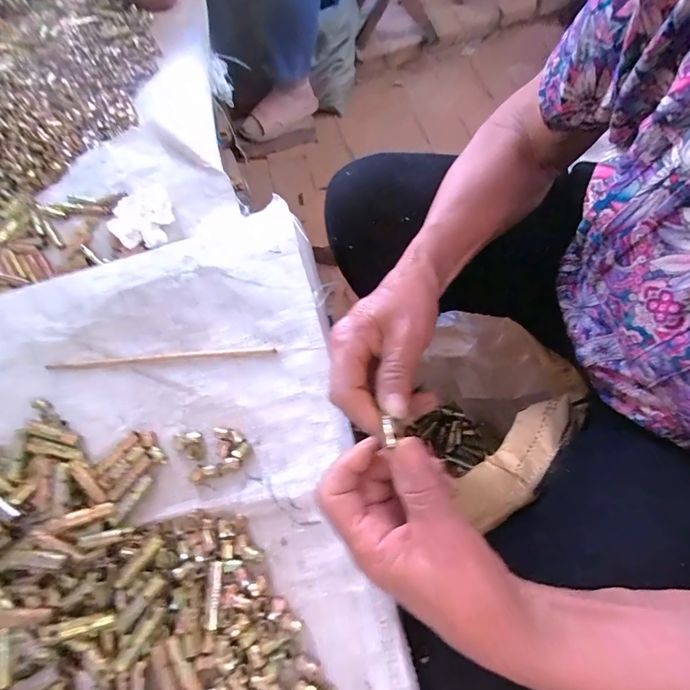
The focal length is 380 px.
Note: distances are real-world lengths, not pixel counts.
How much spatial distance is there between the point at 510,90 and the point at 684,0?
1.653 meters

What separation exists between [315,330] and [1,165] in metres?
0.460

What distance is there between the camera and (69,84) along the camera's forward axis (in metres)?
0.520

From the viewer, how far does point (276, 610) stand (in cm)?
25.5

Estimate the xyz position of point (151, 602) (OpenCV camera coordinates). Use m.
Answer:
(-0.131, 0.175, 0.256)

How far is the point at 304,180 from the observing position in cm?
134.9

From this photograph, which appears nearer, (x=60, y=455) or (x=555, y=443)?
(x=60, y=455)

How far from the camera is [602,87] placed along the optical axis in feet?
0.855

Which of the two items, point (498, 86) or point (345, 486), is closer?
point (345, 486)

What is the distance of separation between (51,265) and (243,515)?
359 millimetres

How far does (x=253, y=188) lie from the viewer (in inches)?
49.26

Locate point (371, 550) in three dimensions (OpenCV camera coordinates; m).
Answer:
(0.014, 0.108, 0.199)

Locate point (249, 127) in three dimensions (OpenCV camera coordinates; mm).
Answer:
(-265, -605, 1045)

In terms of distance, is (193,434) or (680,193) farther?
(193,434)

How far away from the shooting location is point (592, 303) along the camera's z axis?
340mm

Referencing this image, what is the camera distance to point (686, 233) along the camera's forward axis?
0.693 feet

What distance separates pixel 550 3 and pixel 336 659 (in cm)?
189.4

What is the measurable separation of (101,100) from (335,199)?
1.209ft

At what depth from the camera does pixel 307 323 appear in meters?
0.327

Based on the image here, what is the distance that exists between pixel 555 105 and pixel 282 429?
33.8 centimetres

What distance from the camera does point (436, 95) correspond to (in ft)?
4.648

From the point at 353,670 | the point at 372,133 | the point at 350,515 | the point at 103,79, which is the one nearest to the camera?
the point at 350,515

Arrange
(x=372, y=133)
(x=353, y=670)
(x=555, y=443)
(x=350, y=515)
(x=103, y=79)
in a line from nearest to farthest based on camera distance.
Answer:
1. (x=350, y=515)
2. (x=353, y=670)
3. (x=555, y=443)
4. (x=103, y=79)
5. (x=372, y=133)
